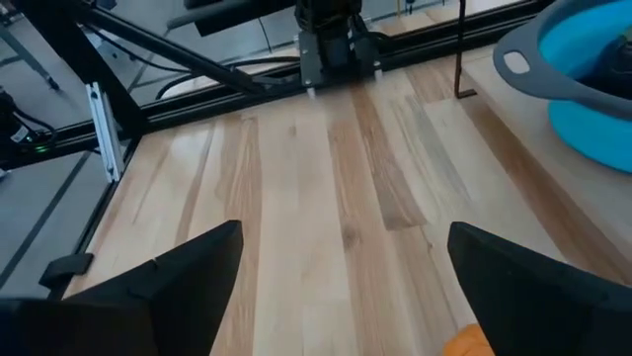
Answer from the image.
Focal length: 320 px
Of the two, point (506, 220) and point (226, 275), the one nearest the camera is point (226, 275).
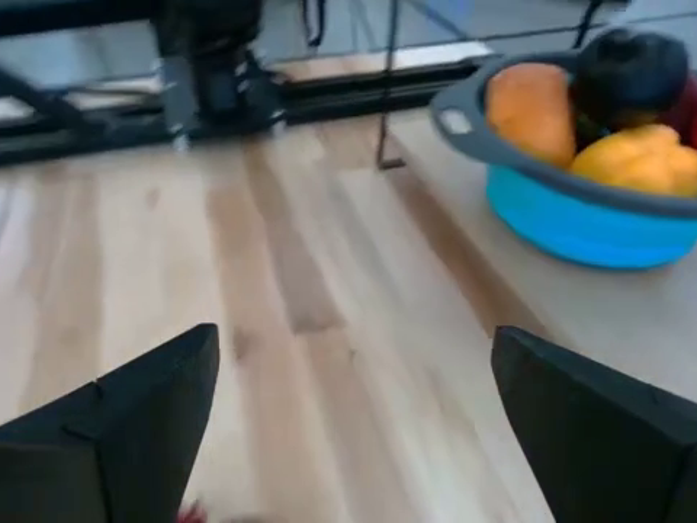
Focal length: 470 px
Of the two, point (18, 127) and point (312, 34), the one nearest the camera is point (18, 127).
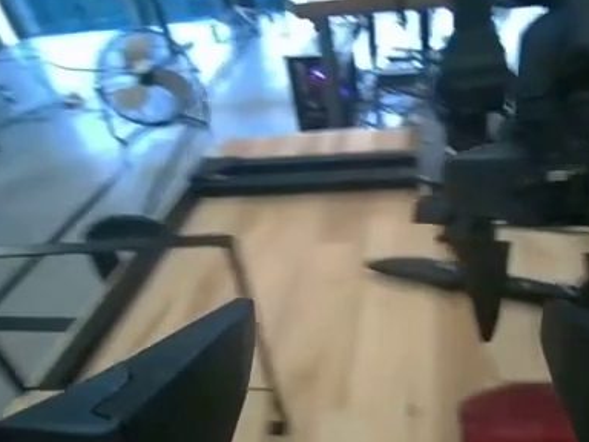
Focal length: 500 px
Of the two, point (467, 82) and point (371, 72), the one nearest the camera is point (467, 82).
